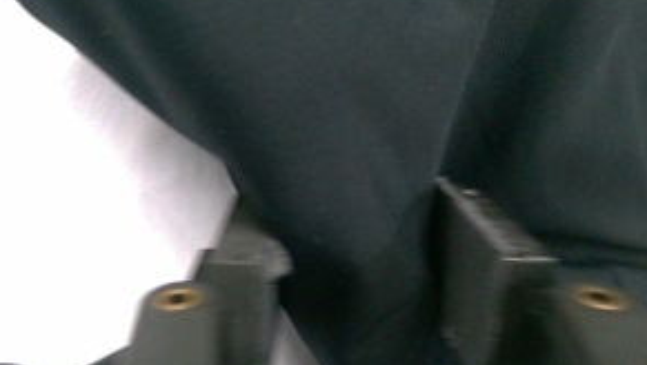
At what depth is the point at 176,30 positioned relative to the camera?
7.7 centimetres

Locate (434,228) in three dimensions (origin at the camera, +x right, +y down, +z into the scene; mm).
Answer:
(23, 10, 102)

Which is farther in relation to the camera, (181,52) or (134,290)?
(134,290)

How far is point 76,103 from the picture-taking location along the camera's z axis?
12.0 centimetres

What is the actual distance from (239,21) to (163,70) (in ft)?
0.049

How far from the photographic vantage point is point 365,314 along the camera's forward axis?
0.093 meters

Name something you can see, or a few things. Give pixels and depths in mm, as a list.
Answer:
- black cloth [336,83]: 85 mm

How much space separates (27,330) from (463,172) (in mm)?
101

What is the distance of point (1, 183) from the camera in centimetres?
10.4

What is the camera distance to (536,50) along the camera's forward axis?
0.110 m

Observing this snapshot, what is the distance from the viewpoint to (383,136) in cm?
9.2

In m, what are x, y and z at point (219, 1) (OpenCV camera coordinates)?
(-0.016, -0.028, 0.077)

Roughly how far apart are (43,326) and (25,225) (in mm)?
23

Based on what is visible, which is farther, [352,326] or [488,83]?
[488,83]

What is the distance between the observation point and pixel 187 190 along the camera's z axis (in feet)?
0.396

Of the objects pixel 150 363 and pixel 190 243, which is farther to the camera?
pixel 190 243

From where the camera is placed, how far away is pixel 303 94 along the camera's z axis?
0.272ft

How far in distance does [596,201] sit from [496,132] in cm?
2.9
